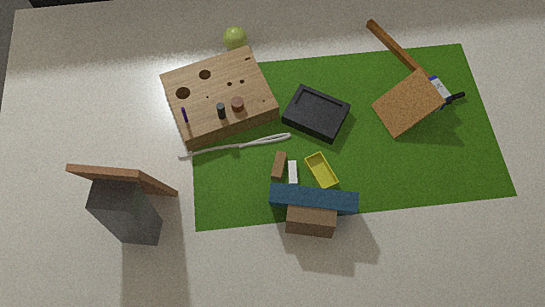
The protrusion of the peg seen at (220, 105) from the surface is 1.6in.
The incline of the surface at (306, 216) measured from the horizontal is 0°.
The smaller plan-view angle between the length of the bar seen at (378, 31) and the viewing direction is 34°.
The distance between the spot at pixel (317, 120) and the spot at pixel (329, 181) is 5.2in.
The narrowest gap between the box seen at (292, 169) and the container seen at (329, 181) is 0.7in.
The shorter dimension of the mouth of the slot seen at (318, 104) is 1.7in.
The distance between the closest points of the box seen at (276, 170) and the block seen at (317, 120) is 2.6in.
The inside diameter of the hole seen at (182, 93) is 1.2in.
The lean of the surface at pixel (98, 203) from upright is 90°.
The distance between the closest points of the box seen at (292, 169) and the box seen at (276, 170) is 0.2in.
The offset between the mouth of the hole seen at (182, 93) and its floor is 1.3in.
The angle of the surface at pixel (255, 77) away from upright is 90°.
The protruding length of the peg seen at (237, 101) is 0.9in.
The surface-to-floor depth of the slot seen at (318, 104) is 0.2in.
